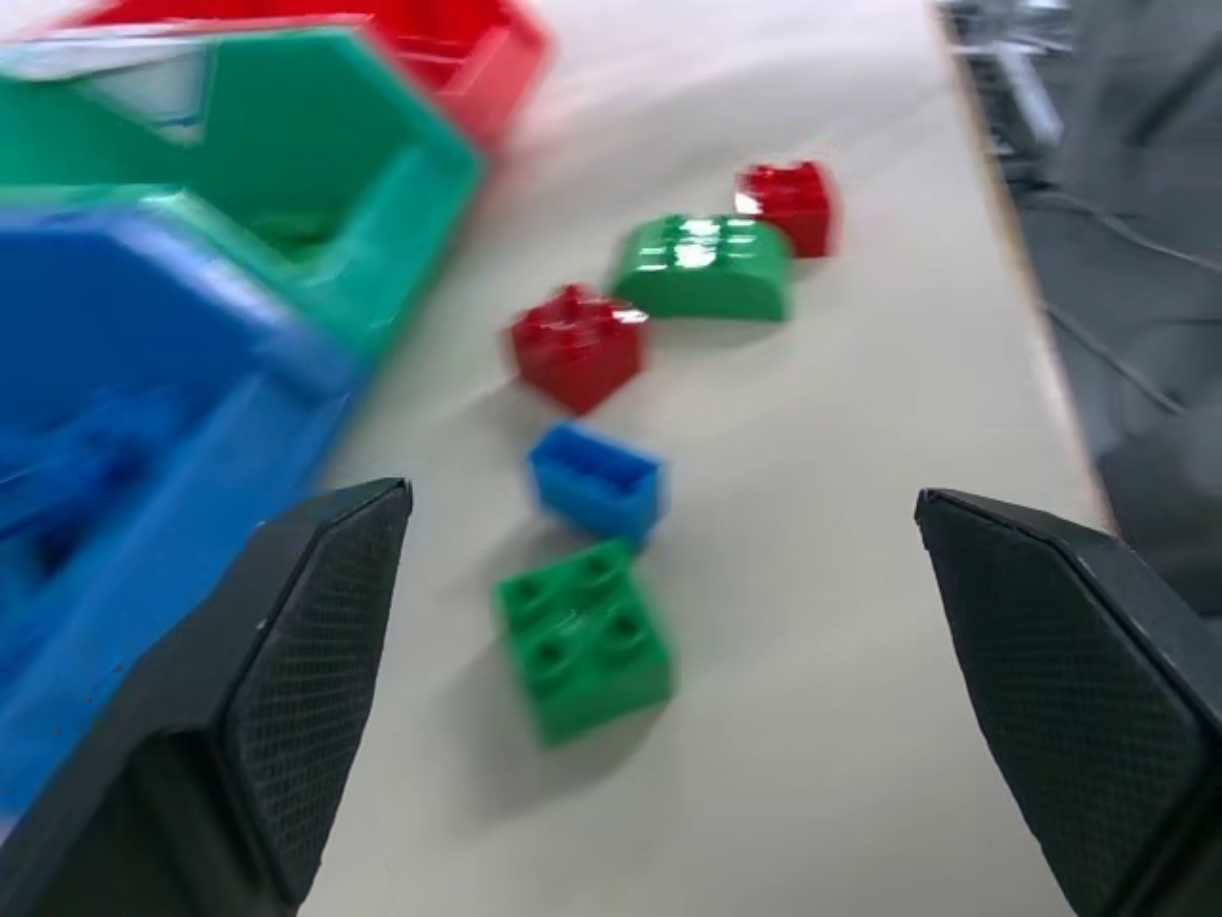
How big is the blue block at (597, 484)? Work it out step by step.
True span ≈ 3.6 cm
Opposite edges: (530, 456), (662, 512)
Apparent span = sqrt((662 - 530)^2 + (512 - 456)^2) = 143 px
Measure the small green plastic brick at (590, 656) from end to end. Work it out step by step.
True span ≈ 3.5 cm
Opposite edges: (554, 564), (614, 717)
Apparent span = sqrt((614 - 554)^2 + (717 - 564)^2) = 164 px
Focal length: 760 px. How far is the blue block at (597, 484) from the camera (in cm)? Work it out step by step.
Depth = focal length * true span / apparent span = 760 * 3.6 / 143 = 19.1 cm
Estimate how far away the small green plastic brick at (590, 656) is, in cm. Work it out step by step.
Depth = focal length * true span / apparent span = 760 * 3.5 / 164 = 16.2 cm
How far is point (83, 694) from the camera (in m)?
0.137
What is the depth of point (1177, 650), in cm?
6.2
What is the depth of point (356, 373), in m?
0.208
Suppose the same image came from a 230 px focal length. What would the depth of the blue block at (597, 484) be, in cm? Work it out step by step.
Depth = focal length * true span / apparent span = 230 * 3.6 / 143 = 5.8 cm
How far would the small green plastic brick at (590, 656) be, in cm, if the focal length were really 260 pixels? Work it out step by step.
Depth = focal length * true span / apparent span = 260 * 3.5 / 164 = 5.5 cm
